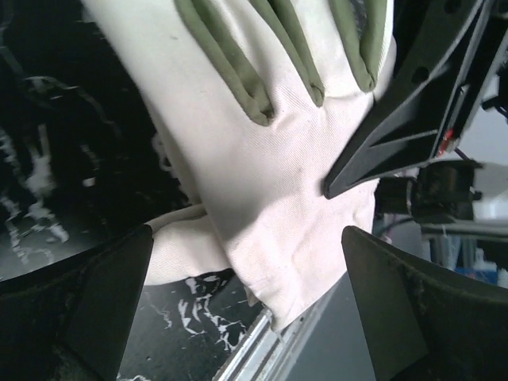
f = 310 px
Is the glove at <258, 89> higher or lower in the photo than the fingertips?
Higher.
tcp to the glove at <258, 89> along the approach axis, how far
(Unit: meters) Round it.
0.04 meters.
